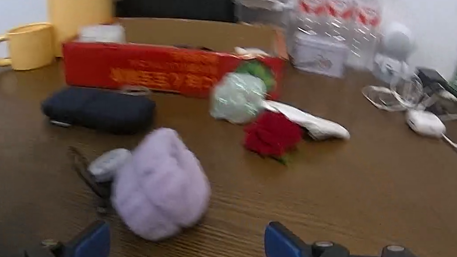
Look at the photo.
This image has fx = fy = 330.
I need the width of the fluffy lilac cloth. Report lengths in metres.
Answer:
0.067 m
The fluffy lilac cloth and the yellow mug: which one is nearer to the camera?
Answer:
the fluffy lilac cloth
